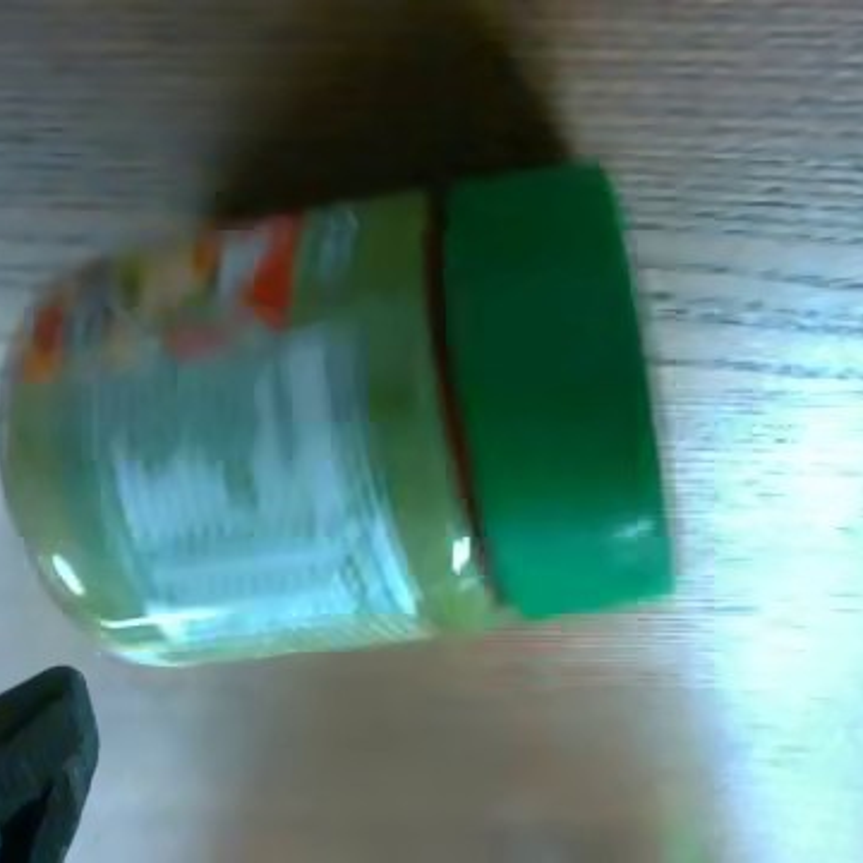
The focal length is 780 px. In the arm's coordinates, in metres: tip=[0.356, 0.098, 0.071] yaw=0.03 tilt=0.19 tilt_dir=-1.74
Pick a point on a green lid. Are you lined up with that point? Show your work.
Green lid: pixel (542, 394)
Going straight down, the gripper lands at: (480, 624)
Offset right in the picture ≈ 0.007 m
Offset up in the picture ≈ 0.034 m
Picture right, in the arm's axes = (cos(yaw), sin(yaw)) = (cos(0.03), sin(0.03)) = (1.000, 0.030)
Picture up, in the arm's axes = (-sin(yaw), cos(yaw)) = (-0.030, 1.000)
Move = offset right * picture right + offset up * picture up = 0.007 * (1.000, 0.030) + 0.034 * (-0.030, 1.000) = (0.006, 0.034) m
New position = tip + move = (0.356, 0.098) + (0.006, 0.034) = (0.362, 0.132) m
Length of the move = sqrt(0.006^2 + 0.034^2) = 0.035 m
Lined up (within 0.02 m)? 0.035 >= 0.02, so no
